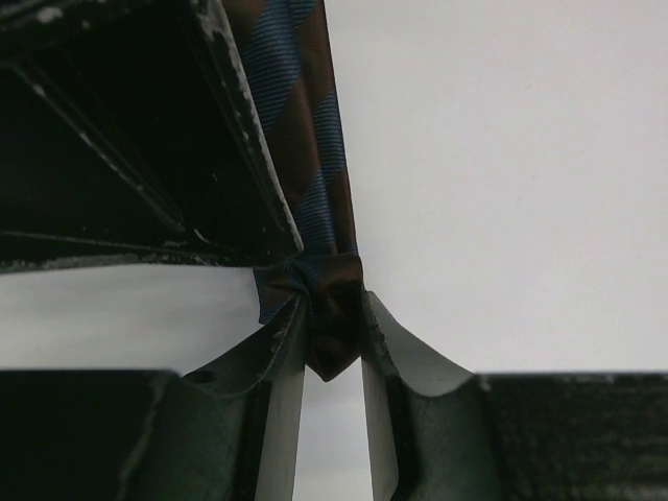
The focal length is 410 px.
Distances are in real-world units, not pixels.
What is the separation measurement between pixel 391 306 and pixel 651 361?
129 millimetres

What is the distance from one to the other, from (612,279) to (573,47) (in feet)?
0.32

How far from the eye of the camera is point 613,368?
19.0 centimetres

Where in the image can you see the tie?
(314, 137)

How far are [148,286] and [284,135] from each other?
0.270 ft

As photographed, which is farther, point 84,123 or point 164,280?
point 164,280

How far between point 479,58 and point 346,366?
0.414 ft

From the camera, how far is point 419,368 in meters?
0.08

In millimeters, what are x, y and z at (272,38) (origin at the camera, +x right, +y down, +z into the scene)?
(-21, -71, 133)

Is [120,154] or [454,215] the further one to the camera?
[454,215]

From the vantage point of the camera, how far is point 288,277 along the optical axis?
0.505 ft

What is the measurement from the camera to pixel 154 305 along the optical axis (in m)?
0.17

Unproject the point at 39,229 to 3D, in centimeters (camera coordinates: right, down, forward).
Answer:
(-5.5, -0.5, 7.5)

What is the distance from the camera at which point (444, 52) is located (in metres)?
0.15

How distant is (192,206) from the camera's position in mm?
91

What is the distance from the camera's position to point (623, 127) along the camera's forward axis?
6.25 inches

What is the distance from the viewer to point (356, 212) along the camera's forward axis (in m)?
0.16

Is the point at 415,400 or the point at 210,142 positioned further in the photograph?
the point at 210,142
